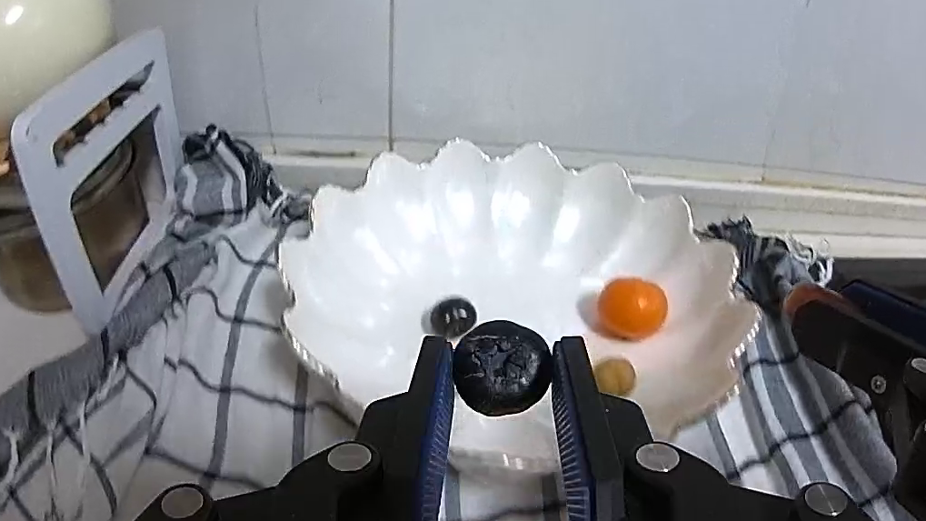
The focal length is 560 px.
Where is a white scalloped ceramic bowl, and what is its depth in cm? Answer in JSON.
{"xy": [520, 234], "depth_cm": 42.8}
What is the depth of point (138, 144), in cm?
36.4
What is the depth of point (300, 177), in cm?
44.7
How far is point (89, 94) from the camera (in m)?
0.270
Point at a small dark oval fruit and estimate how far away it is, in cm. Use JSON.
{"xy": [500, 361], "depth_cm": 11.7}
